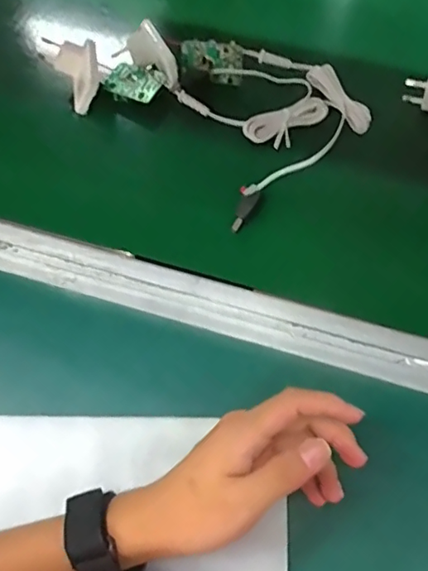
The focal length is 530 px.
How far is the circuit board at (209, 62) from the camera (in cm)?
47.4
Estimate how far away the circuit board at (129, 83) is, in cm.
47.6
